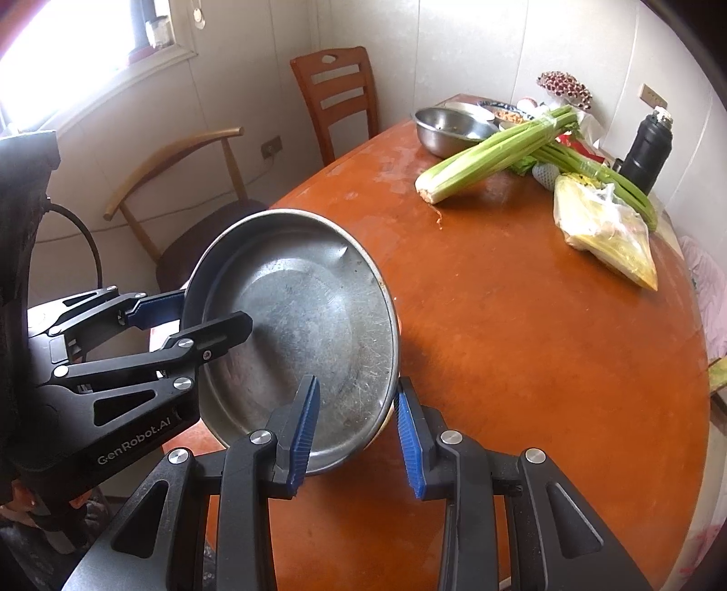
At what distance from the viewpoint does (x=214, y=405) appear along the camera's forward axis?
0.141 meters

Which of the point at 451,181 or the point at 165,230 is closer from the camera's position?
the point at 451,181

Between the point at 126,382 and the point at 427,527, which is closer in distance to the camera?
the point at 126,382

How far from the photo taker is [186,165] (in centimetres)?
70.7

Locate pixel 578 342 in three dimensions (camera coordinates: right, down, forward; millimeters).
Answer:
(247, 35, 243)

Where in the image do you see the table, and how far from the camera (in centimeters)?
[522,345], 24.5 centimeters

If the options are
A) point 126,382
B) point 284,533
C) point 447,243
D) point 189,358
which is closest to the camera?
point 126,382

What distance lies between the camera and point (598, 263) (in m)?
0.304

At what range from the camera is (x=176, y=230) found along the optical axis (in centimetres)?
79.9

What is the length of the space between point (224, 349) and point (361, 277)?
7.7cm

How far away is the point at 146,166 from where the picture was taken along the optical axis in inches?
22.65

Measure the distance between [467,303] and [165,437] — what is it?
0.272 m

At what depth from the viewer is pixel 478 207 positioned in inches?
13.97

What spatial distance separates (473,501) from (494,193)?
0.437 m

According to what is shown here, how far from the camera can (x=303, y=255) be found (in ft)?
0.476

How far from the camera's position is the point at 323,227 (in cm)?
13.5

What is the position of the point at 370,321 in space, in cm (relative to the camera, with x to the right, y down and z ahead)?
(0.5, 0.5, 13.1)

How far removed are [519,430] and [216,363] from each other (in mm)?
243
